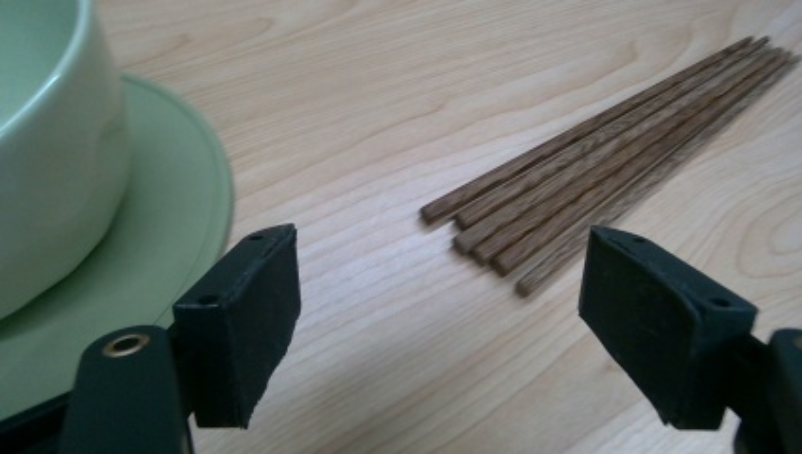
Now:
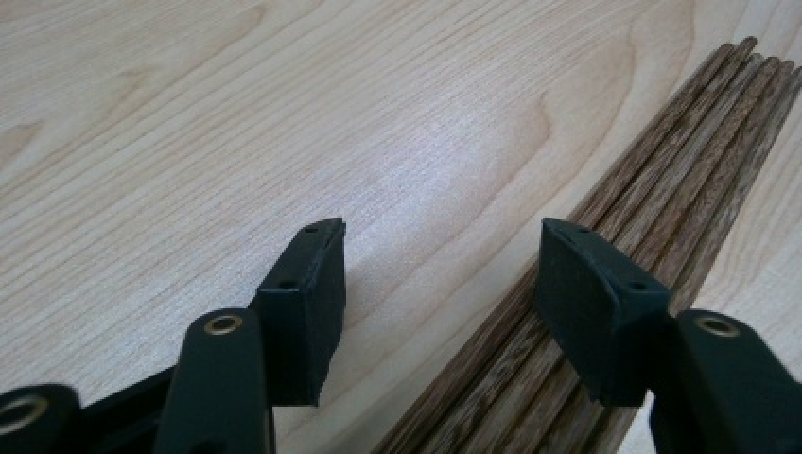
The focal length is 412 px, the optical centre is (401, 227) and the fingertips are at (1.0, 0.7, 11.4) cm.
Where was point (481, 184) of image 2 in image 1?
[578, 76]
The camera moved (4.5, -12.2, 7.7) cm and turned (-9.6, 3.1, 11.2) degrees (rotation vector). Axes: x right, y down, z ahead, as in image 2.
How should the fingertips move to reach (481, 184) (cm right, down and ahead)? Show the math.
In image 1: (578, 76)
Lens distortion: small
With the camera's turn undone = (578, 76) rotated by (9.6, -3.1, -11.2) degrees = (525, -36)
Parallax in y = -36 - 184 = -220 px
Pixels from centre = -36 - 227 = -263 px
Depth = (focal length * move down - pixels from centre * move ahead) / parallax = (412 * (-12.2) - (-263) * 7.7) / (-220) = (-5026.4 - (-2025.1)) / (-220) = -3001.3 / (-220) = 13.6 cm
Right of the camera = (x - centre x) * depth / focal length = (481 - 401) * 13.6 / 412 = 2.6 cm
Down from the camera = (y - centre y) * depth / focal length = (184 - 227) * 13.6 / 412 = -1.4 cm
Offset = (right, down, depth) - fingertips = (2.6, -1.4, 13.6) - (1.0, 0.7, 11.4) = (1.6, -2.1, 2.2) cm
Between the fingers? no
